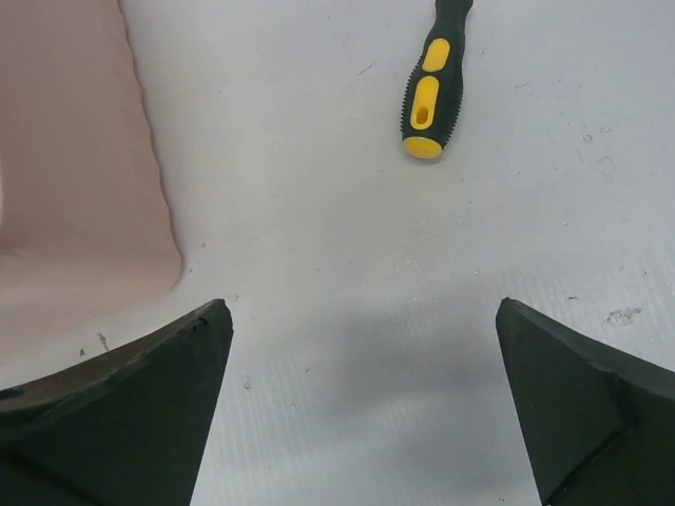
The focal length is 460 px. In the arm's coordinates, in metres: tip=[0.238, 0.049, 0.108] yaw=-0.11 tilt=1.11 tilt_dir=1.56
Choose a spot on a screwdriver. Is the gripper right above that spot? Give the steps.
Screwdriver: at (429, 90)
Spot straight below the gripper: (405, 328)
Error right in the image ≈ 0.020 m
Error up in the image ≈ 0.116 m
Image right, in the arm's axes = (cos(yaw), sin(yaw)) = (cos(-0.11), sin(-0.11)) = (0.994, -0.110)
Image up, in the arm's axes = (-sin(yaw), cos(yaw)) = (0.110, 0.994)
Move = error right * image right + error up * image up = 0.020 * (0.994, -0.110) + 0.116 * (0.110, 0.994) = (0.033, 0.113) m
Target = tip + move = (0.238, 0.049) + (0.033, 0.113) = (0.271, 0.162) m
Distance to move = sqrt(0.033^2 + 0.113^2) = 0.118 m
Lined up (within 0.02 m)? 0.118 >= 0.02, so no
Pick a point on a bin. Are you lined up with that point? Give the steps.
Bin: at (69, 168)
Spot straight below the gripper: (405, 328)
Error right in the image ≈ -0.128 m
Error up in the image ≈ 0.063 m
Image right, in the arm's axes = (cos(yaw), sin(yaw)) = (cos(-0.11), sin(-0.11)) = (0.994, -0.110)
Image up, in the arm's axes = (-sin(yaw), cos(yaw)) = (0.110, 0.994)
Move = error right * image right + error up * image up = -0.128 * (0.994, -0.110) + 0.063 * (0.110, 0.994) = (-0.120, 0.077) m
Target = tip + move = (0.238, 0.049) + (-0.120, 0.077) = (0.118, 0.126) m
Distance to move = sqrt((-0.120)^2 + 0.077^2) = 0.143 m
Lined up (within 0.02 m)? 0.143 >= 0.02, so no
